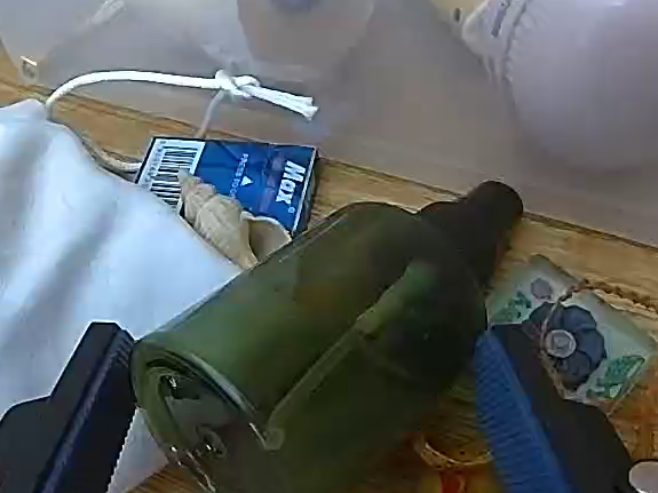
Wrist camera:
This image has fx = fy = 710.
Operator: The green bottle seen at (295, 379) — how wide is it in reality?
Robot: 3.6cm.
